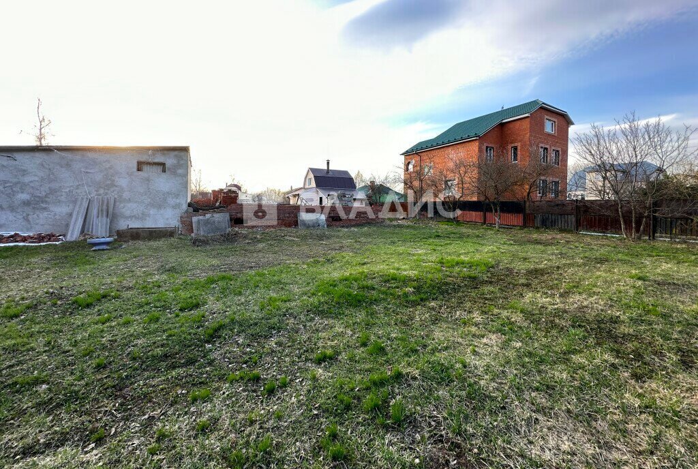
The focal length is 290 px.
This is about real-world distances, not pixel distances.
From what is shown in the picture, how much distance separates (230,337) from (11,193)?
11.4m

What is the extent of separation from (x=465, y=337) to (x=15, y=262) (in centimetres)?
863

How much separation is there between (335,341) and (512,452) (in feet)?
5.28

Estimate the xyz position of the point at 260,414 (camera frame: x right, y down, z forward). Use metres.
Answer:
(-0.59, 1.20, 1.93)

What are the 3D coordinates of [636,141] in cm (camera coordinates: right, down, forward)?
(840, -272, 847)

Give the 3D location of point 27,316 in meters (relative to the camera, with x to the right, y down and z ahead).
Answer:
(-3.68, 0.94, 3.32)

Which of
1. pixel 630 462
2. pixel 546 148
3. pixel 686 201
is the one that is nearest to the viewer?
pixel 630 462

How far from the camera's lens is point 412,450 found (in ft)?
5.41

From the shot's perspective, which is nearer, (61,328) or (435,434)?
(435,434)

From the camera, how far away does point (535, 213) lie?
12992 mm

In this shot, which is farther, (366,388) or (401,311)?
(401,311)

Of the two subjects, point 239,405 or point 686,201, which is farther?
point 686,201

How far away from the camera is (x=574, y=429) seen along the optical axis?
1.75 meters

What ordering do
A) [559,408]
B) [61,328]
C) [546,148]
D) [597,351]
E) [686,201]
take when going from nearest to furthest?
[559,408] < [597,351] < [61,328] < [686,201] < [546,148]

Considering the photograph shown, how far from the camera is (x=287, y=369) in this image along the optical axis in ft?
7.91

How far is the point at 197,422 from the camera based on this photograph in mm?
1863

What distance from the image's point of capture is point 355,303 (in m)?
3.66

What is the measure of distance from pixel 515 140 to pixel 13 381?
74.8 feet

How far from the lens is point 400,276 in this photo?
4.53 metres

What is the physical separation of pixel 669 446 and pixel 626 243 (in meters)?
8.79

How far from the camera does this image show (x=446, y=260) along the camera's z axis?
5770 millimetres

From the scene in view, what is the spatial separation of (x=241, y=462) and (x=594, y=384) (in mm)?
2456

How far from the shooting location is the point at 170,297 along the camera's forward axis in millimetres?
3852
